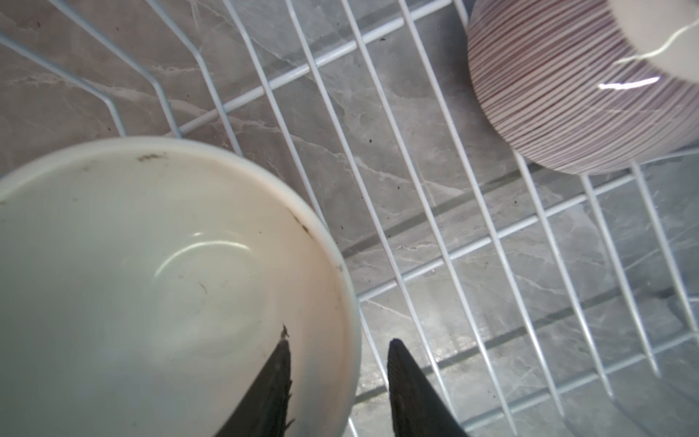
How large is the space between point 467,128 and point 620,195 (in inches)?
3.85

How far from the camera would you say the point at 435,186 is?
0.478 feet

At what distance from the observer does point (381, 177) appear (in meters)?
0.147

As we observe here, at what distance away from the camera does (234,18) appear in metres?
0.145

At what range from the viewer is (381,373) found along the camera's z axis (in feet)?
0.494

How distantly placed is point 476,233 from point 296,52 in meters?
0.147

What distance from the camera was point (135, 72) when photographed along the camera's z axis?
0.147 m

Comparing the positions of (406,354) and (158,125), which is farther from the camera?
(158,125)

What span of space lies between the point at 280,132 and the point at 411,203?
88mm

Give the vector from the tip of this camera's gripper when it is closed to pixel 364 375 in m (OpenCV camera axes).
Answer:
(0.015, 0.042, 0.057)

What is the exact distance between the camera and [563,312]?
0.482 ft

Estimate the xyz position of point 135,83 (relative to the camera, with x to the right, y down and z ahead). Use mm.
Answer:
(-124, -74, 148)

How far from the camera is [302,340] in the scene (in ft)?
0.324

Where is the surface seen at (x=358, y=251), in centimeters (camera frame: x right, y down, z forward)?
(1.1, 2.1, 14.9)

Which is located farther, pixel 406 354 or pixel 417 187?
pixel 417 187

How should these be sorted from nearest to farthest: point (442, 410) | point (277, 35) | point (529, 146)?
1. point (442, 410)
2. point (529, 146)
3. point (277, 35)

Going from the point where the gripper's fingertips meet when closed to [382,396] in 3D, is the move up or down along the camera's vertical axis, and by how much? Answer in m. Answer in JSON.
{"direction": "down", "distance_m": 0.054}

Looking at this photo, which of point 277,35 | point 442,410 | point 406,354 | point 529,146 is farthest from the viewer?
point 277,35

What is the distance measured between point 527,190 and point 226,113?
184mm

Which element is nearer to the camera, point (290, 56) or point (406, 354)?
point (406, 354)

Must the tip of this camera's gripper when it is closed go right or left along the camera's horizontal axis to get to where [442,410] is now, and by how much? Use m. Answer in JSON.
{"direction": "right", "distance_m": 0.027}

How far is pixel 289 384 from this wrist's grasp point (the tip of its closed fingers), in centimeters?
2.5

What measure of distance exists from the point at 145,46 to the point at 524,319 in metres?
0.275

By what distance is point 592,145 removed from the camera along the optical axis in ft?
0.309

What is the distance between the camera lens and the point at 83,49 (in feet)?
0.484

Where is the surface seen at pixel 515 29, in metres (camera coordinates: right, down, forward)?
(0.065, -0.065, 0.091)

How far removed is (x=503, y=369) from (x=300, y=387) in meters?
0.132
